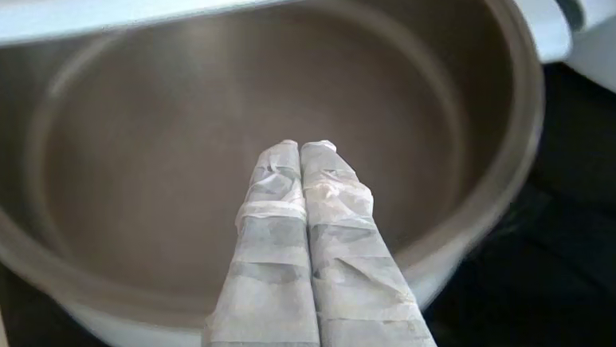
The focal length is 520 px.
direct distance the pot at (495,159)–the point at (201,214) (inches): 7.5
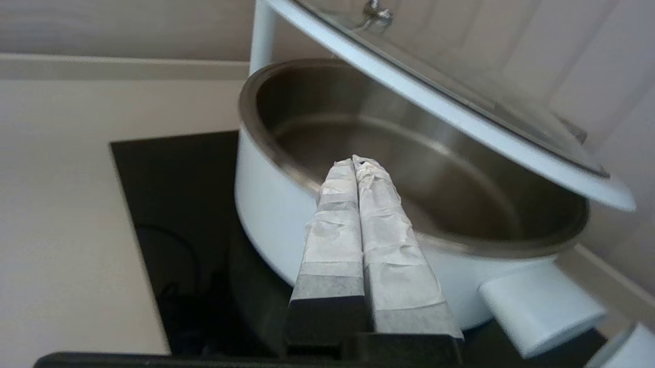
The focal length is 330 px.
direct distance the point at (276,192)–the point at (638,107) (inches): 15.3
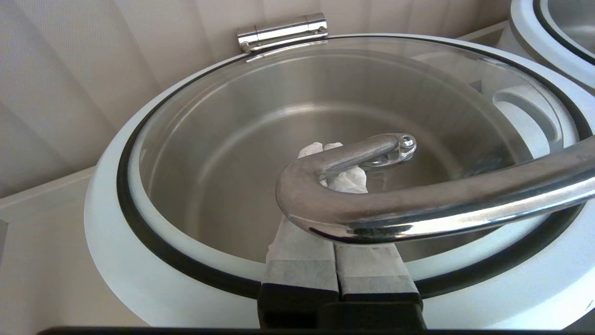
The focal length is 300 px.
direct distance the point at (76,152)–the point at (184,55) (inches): 7.9
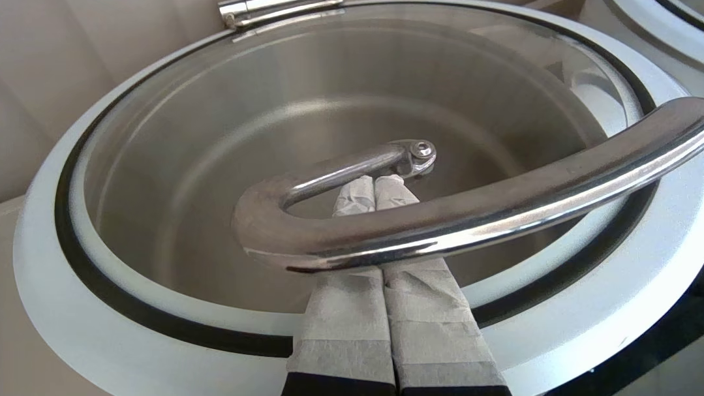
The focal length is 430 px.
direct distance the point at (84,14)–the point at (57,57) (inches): 1.8
